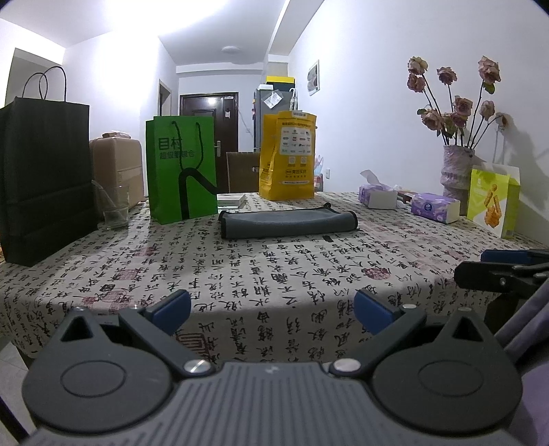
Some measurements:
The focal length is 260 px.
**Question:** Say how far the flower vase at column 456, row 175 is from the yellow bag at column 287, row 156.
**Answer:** Around 59 cm, point to point.

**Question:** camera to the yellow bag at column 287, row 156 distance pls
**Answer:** The depth is 82 cm.

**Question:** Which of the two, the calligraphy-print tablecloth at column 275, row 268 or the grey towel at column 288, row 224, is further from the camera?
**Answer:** The grey towel is further.

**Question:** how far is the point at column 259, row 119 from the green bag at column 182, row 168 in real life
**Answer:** Close to 296 cm.

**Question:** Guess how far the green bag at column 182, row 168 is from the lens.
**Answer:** 60 cm.

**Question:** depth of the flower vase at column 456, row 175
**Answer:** I'd say 68 cm.

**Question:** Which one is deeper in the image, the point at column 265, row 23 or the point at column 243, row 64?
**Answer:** It's the point at column 243, row 64.

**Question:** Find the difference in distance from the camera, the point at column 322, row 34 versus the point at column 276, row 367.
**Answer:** Close to 192 cm.

